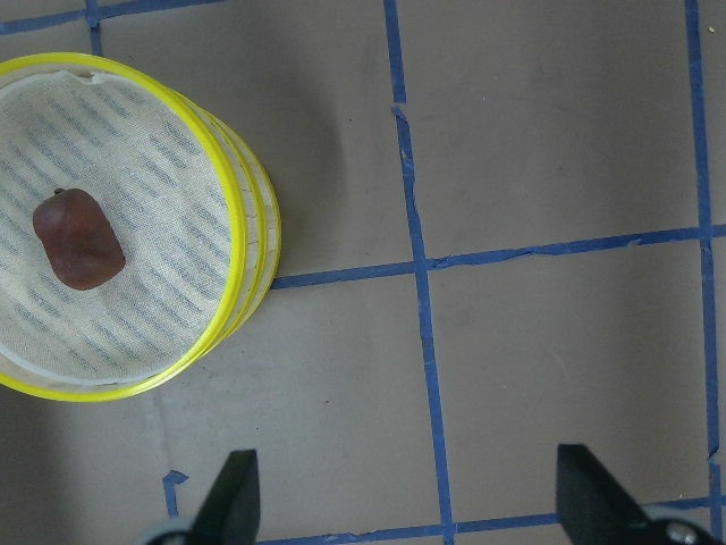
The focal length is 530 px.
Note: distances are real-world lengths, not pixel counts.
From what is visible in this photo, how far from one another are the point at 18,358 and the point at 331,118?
0.946 ft

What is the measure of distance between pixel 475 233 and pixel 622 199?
0.398 ft

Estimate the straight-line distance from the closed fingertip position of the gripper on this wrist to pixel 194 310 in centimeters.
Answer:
24.5

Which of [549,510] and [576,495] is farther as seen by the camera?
[549,510]

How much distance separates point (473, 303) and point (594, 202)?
0.421ft

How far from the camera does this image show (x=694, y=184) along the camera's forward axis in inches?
16.83

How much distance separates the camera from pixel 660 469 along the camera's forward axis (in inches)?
17.96

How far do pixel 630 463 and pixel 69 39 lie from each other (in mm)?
593

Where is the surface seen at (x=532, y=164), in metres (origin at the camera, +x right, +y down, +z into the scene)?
(0.136, -0.088, 0.430)

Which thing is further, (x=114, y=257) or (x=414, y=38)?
(x=414, y=38)

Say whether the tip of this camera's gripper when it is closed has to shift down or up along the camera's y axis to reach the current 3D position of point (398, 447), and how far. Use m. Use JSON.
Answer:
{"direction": "down", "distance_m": 0.096}

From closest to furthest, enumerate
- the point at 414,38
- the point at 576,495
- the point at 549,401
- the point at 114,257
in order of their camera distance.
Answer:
the point at 576,495 < the point at 114,257 < the point at 414,38 < the point at 549,401

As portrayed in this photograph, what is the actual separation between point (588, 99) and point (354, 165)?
0.195 m

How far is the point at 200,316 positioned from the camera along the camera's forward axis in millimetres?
365

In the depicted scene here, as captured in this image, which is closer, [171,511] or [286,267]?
[286,267]

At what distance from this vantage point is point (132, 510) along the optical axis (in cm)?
47.8

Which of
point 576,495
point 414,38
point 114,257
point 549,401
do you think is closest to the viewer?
point 576,495

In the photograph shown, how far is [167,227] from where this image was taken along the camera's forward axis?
36.1 centimetres

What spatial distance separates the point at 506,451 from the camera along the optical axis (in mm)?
459

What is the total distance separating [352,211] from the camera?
0.440m

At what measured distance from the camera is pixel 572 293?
1.448 ft

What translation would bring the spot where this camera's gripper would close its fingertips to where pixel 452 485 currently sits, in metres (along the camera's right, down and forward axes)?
(0.064, 0.130, 0.304)

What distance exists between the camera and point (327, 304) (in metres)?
0.450

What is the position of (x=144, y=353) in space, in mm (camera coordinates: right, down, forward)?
(-154, 57, 368)

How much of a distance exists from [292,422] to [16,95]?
0.318 meters

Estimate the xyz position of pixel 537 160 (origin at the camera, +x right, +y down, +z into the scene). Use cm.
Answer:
(14.0, -9.1, 43.0)

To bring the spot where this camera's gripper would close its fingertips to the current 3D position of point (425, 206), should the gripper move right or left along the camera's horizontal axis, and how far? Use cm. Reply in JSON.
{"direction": "right", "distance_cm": 3.8}
